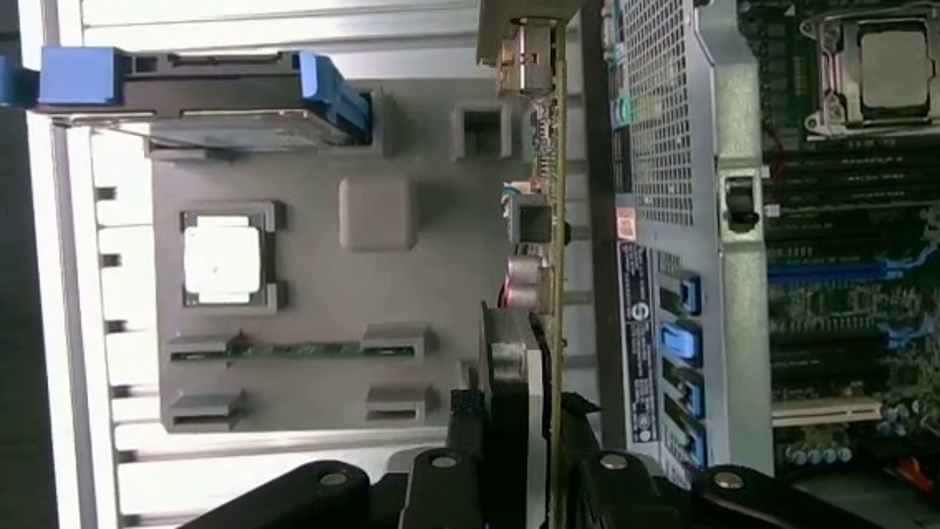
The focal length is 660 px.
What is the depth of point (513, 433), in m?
0.13
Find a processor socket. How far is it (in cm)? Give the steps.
Location: (889, 62)
Edges: (881, 11), (890, 135)
Apparent span = sqrt((890 - 881)**2 + (135 - 11)**2) = 124 px
Physical span ~ 7.3 cm
Depth = focal length * physical span / apparent span = 660 * 7.3 / 124 = 38.9 cm
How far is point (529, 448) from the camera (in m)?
0.13
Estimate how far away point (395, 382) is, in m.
0.39
